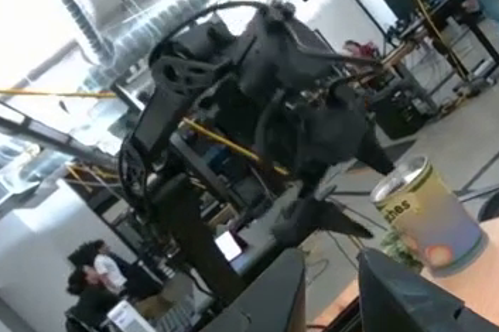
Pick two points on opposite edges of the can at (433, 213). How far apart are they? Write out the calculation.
True size ≈ 6.3 cm
Endpoints: (402, 239), (455, 197)
Size in pixels = √((455 - 402)² + (239 - 197)²) = 68 px
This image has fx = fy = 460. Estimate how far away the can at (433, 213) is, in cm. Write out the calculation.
Depth = focal length × true size / size in pixels = 460 × 6.3 / 68 = 42.6 cm
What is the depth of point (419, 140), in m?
4.580
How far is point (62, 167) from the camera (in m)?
4.397
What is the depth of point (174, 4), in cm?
421.9
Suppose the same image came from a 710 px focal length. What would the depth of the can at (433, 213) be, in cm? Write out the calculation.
Depth = focal length × true size / size in pixels = 710 × 6.3 / 68 = 65.8 cm
